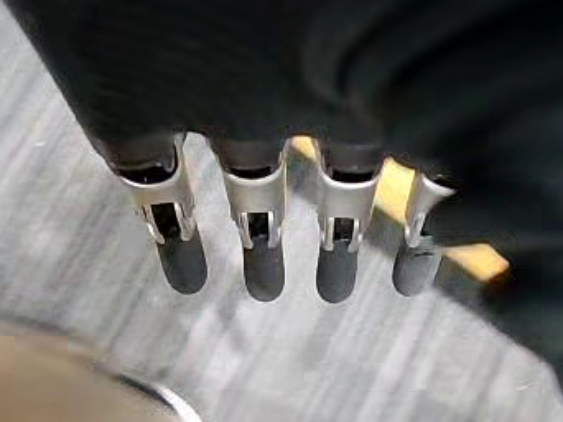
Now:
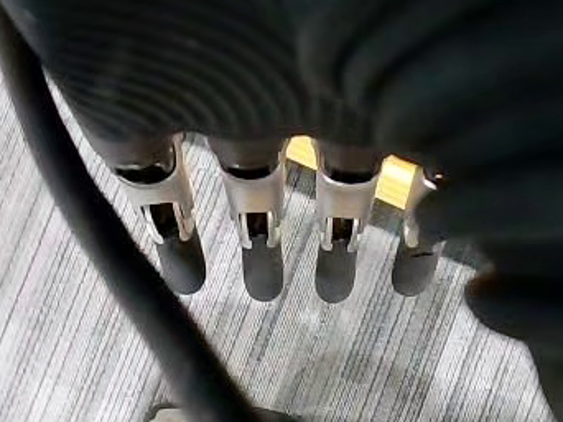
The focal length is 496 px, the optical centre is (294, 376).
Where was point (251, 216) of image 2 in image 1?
on the gripper
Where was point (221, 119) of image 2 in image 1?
on the gripper
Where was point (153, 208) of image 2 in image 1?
on the gripper
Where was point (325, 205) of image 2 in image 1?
on the gripper
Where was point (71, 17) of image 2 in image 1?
on the gripper
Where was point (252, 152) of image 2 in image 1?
on the gripper
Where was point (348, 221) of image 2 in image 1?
on the gripper
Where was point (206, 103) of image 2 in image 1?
on the gripper
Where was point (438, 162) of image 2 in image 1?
on the gripper
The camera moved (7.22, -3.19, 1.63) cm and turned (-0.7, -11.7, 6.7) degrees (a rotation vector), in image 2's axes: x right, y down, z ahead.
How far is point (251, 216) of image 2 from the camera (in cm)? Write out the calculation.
In image 1: it moves with the camera, so can't triangulate
Estimated depth ≈ 15.0 cm
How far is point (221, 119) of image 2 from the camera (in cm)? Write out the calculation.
In image 1: it moves with the camera, so can't triangulate
Estimated depth ≈ 7.8 cm
